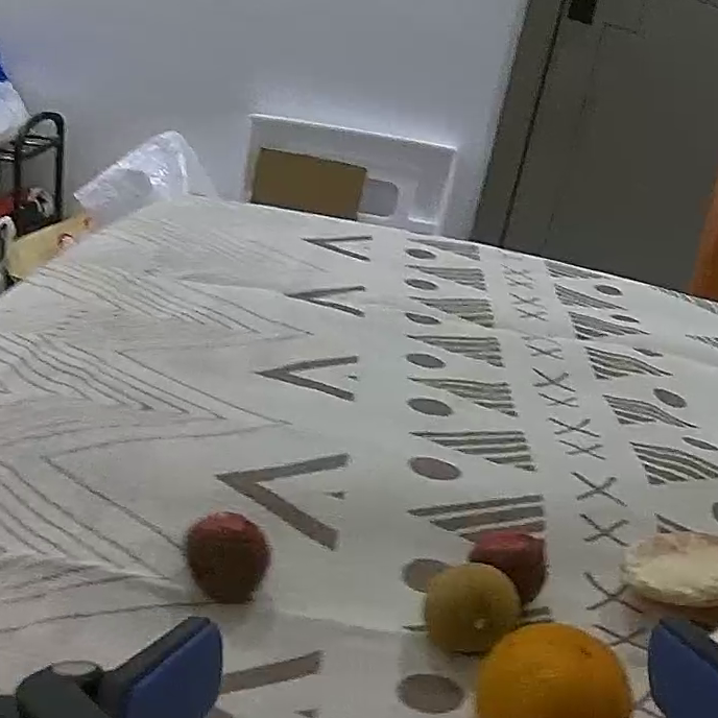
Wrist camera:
In the camera image, is it false that the orange at [553, 696] isn't on the red fruit at [229, 555]'s right?
Yes
Which way, left or right in the camera view, would the red fruit at [229, 555] need to slide to close the horizontal gap with the orange at [553, 696]?
Right
Which way must the camera pan, right or left, for the yellow fruit at [473, 602] to leave the frame without ever passing the middle?
Left
